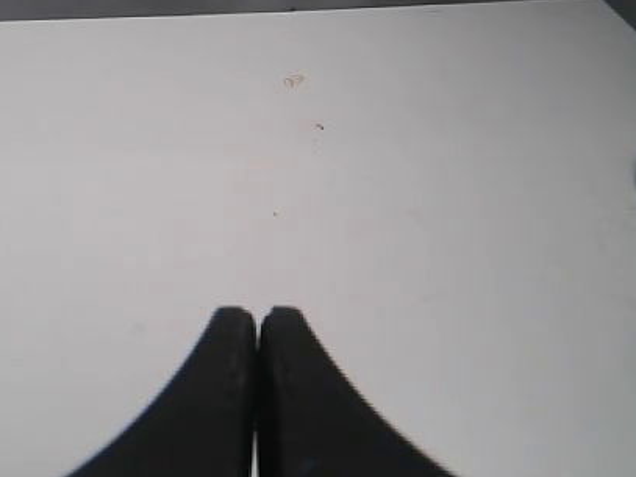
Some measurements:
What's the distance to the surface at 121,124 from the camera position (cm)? 50.7 cm
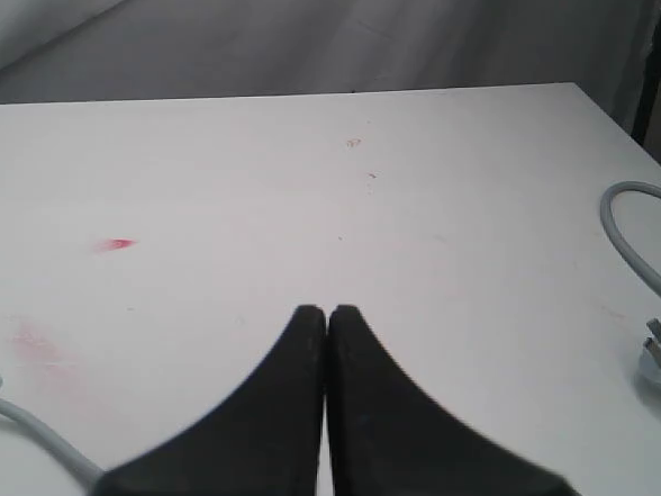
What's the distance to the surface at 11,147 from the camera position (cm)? 56.4 cm
